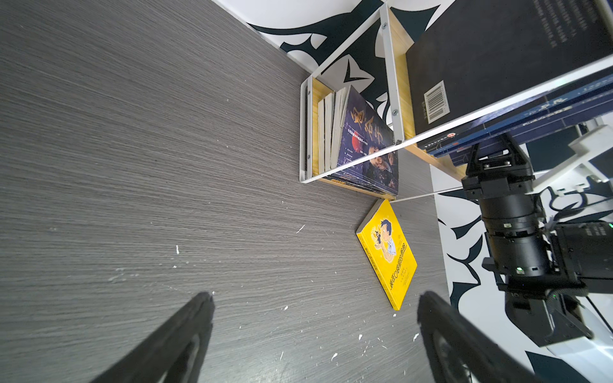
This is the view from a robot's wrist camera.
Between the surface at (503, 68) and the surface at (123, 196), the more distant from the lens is the surface at (123, 196).
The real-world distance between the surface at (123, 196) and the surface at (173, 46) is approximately 20.4 centimetres.
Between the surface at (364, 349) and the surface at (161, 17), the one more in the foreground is the surface at (161, 17).
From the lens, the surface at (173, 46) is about 30.0 centimetres away.
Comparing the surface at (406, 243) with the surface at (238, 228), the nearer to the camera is the surface at (238, 228).
